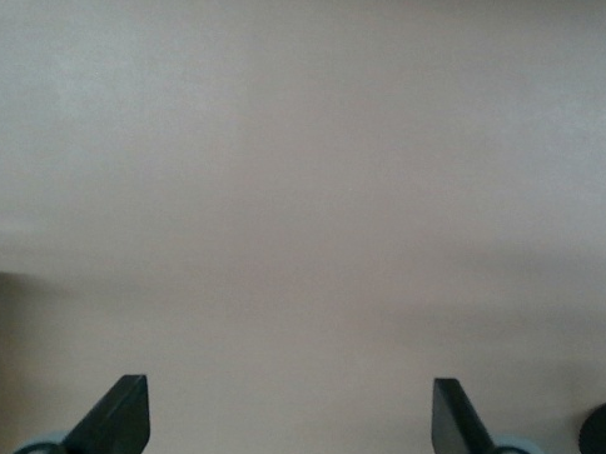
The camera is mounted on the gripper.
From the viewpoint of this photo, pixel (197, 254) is 0.56 meters away.
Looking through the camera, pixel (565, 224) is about 0.53 meters away.
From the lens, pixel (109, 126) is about 0.54 meters away.
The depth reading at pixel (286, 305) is 0.56 meters.
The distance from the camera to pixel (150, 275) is 0.56 meters.
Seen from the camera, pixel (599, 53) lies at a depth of 0.50 meters.
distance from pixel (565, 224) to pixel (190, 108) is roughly 0.44 meters
